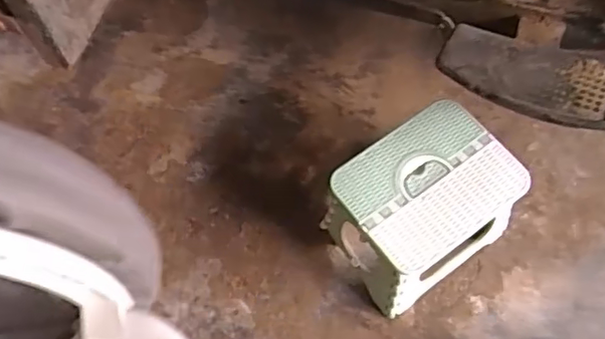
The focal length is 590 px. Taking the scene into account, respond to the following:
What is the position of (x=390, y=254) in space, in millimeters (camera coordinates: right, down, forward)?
(113, 109, 759)

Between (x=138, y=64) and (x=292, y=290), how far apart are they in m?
0.563

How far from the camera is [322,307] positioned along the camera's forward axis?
0.924 m

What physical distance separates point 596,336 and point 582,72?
430 millimetres

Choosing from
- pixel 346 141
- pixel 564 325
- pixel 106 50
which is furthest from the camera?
pixel 106 50

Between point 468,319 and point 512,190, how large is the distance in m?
0.244

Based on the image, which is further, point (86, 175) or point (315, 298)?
point (315, 298)

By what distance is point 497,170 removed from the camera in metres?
0.790

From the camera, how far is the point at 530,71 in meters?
0.738

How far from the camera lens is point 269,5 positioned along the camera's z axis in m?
1.140

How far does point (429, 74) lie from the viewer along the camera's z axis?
1.081m

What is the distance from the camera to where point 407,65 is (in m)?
1.099

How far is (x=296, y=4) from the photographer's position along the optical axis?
112.1cm

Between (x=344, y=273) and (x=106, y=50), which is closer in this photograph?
(x=344, y=273)

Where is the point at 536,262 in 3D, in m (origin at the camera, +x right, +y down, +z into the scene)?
(0.371, 0.148, 0.938)

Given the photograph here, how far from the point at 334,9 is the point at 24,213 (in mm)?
974

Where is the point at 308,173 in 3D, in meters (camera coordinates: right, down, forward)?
(0.010, 0.006, 1.025)

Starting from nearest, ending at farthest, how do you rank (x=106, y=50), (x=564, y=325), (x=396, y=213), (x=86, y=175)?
(x=86, y=175)
(x=396, y=213)
(x=564, y=325)
(x=106, y=50)

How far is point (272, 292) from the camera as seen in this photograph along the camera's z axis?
0.939 m

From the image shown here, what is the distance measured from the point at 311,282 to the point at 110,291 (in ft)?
2.400

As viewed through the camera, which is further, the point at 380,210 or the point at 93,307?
the point at 380,210

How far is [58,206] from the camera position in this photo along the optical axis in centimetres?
20.1

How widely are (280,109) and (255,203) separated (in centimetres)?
17.8
